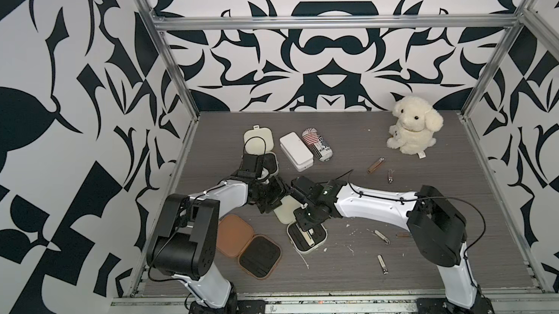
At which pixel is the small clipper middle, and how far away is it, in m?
(386, 240), 0.878 m
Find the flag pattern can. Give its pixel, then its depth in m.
(311, 136), 1.098 m
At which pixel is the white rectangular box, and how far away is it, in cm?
(291, 143), 106.7 cm
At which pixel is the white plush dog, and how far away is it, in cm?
(416, 122), 96.1 cm
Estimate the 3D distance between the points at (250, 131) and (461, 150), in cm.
82.7
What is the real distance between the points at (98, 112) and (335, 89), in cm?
78.6
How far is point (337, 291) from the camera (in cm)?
80.2
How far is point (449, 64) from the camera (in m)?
1.093
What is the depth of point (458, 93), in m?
1.206
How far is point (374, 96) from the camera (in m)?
1.214
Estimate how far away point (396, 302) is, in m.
0.789
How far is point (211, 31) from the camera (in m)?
0.978
